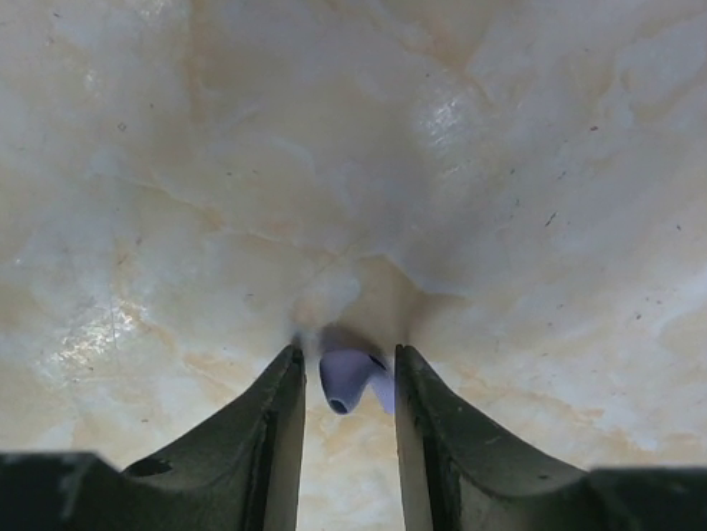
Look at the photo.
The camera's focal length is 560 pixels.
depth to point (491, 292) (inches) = 6
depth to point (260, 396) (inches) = 4
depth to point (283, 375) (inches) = 5
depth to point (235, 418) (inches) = 4
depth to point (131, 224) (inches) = 5
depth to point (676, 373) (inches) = 7
